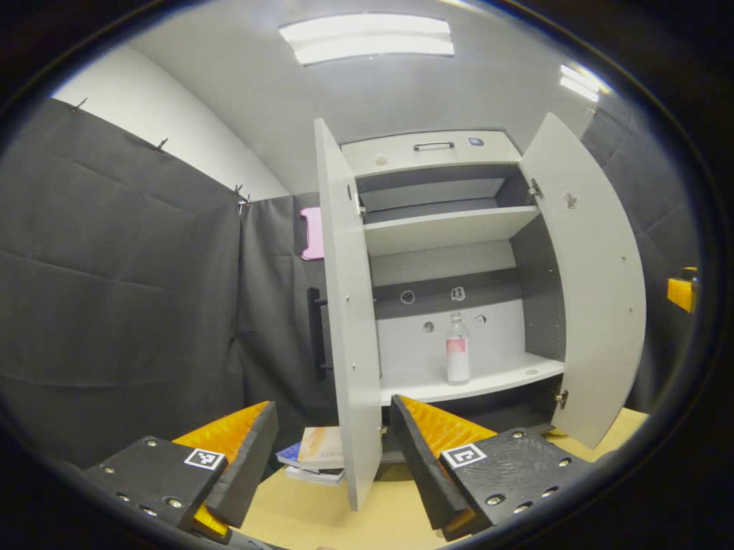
Depth check: is the spot at pixel 206,267 in front of the spot at pixel 137,218 from the camera's point of view?
Nope
Distance of the spot at pixel 247,121 from the lens?
192.6 centimeters
Estimate the distance from the camera to the spot at pixel 157,276.
68.4 centimeters
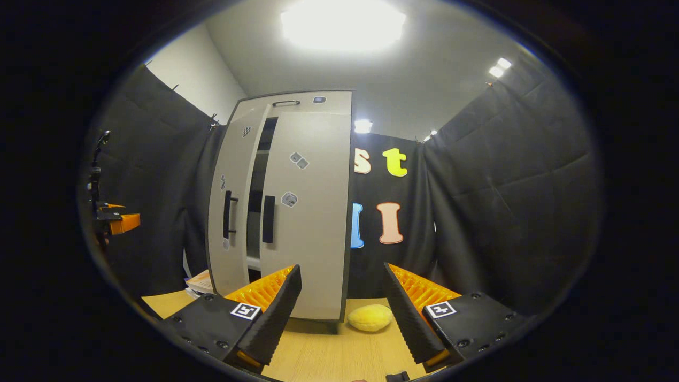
Depth check: is the spot at pixel 334,266 in front of the spot at pixel 396,202 from the camera's point of view?
Yep
Distance of the spot at pixel 210,244 from the lens?
47.1 centimeters
Estimate the distance from the camera to the spot at pixel 371,242.
103.5 centimeters
